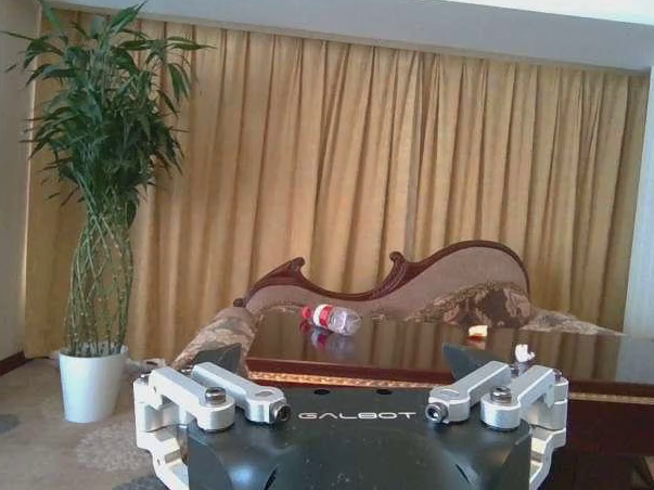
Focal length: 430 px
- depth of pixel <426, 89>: 3.0 m
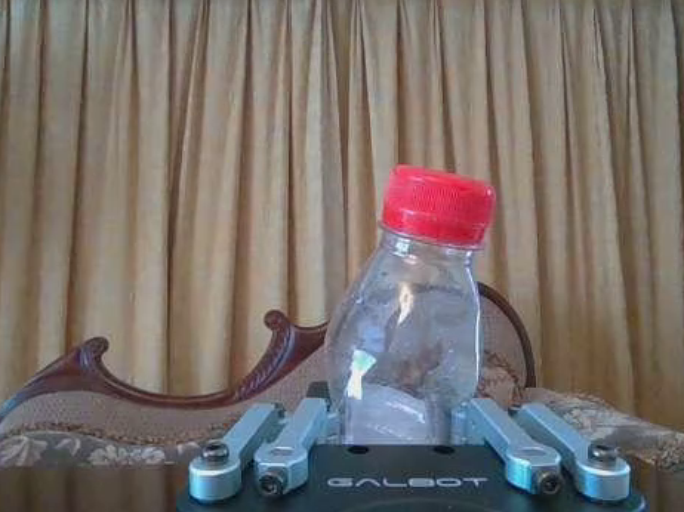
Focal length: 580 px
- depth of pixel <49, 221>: 2.4 m
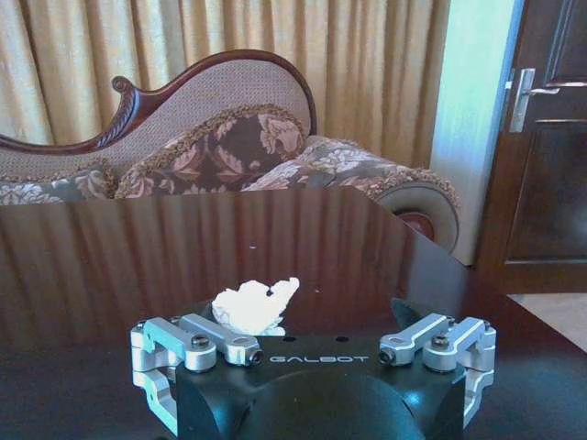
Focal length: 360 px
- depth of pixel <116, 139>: 1.5 m
